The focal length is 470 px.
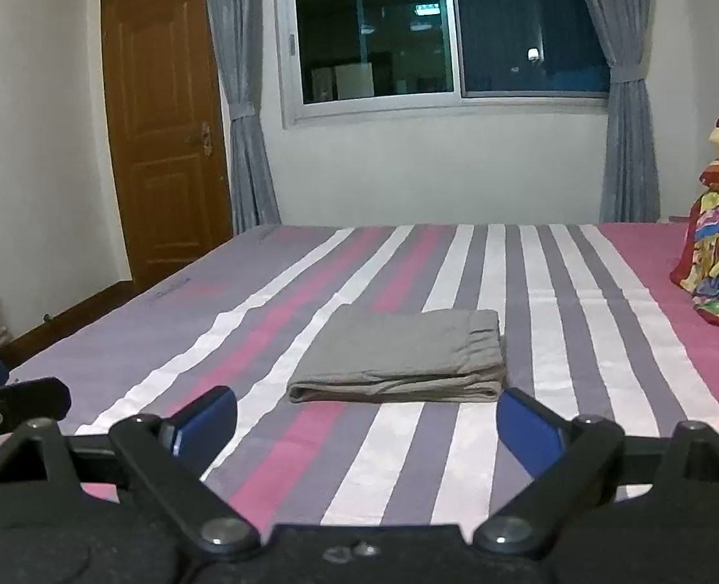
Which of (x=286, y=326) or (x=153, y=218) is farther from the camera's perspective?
(x=153, y=218)

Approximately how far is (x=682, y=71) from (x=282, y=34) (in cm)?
196.7

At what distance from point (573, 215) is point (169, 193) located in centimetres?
208.7

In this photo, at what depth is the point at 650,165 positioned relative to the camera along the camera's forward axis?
71.17 inches

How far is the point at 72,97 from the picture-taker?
2.154 m

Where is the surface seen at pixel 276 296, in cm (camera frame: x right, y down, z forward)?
(-18.3, 1.0, 104.1)

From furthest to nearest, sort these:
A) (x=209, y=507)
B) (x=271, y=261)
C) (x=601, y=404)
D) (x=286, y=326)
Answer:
1. (x=271, y=261)
2. (x=286, y=326)
3. (x=601, y=404)
4. (x=209, y=507)

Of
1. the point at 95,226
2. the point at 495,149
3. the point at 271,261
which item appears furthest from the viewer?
the point at 95,226

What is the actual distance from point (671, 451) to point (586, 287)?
962mm

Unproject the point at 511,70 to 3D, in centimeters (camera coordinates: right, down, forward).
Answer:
(71.6, -104.5, 199.0)

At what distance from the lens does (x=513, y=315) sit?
84.2 cm

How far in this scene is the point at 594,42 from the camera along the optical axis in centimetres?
183.9

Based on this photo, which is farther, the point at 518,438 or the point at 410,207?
the point at 410,207

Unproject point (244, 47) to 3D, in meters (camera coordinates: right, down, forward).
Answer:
(-0.547, -1.155, 1.998)

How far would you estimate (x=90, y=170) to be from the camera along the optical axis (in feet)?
7.742

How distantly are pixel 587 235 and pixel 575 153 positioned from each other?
88.1 cm

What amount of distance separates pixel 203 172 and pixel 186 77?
52.4 centimetres

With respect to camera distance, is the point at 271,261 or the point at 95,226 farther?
the point at 95,226

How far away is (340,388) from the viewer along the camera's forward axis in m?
0.627

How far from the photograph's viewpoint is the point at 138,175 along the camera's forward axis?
2.418m

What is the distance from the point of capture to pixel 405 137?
2.139 meters

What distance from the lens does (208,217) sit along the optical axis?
7.902 ft

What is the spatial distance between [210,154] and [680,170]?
2.341m
